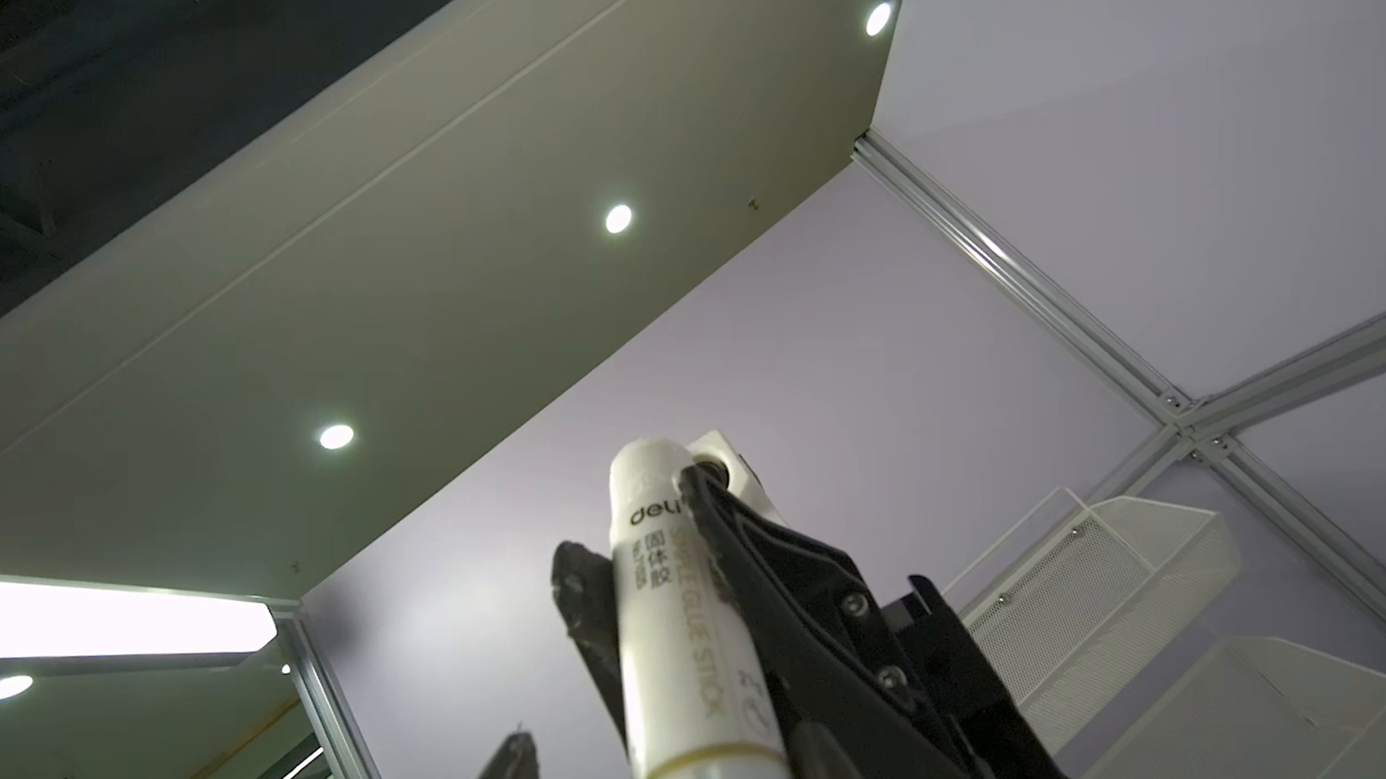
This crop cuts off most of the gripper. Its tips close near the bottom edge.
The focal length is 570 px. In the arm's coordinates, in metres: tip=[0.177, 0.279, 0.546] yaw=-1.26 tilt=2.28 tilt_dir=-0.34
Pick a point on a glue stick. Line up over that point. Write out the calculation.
Glue stick: pixel (691, 687)
Going straight down, the gripper lands at: (662, 758)
Gap right in the image: about 0.009 m
Gap up in the image: about -0.013 m, after correcting for the viewing angle (in raw pixels, the point is above the landing spot)
Image right, in the arm's axes = (cos(yaw), sin(yaw)) = (cos(-1.26), sin(-1.26)) = (0.306, -0.952)
Image up, in the arm's axes = (-sin(yaw), cos(yaw)) = (0.952, 0.306)
Move = gap right * image right + gap up * image up = 0.009 * (0.306, -0.952) + (-0.013) * (0.952, 0.306) = (-0.010, -0.013) m
Goal = tip + move = (0.177, 0.279) + (-0.010, -0.013) = (0.167, 0.266) m
Length of the move = sqrt((-0.010)^2 + (-0.013)^2) = 0.016 m
Lined up before moving (within 0.02 m)? 0.016 < 0.02, so yes
